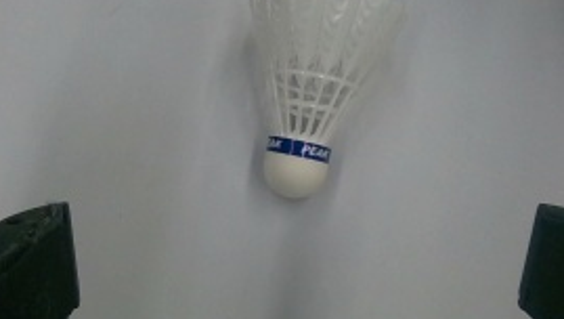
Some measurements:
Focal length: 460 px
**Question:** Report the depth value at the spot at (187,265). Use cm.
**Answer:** I'd estimate 19.5 cm.

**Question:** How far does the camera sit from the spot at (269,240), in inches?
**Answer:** 7.7 in.

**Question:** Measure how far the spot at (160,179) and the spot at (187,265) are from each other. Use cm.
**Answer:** Around 4.2 cm, point to point.

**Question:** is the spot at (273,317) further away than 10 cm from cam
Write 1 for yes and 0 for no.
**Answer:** 1

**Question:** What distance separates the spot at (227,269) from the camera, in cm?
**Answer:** Roughly 19.4 cm.

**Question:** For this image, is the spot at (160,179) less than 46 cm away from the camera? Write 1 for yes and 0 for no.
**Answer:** 1

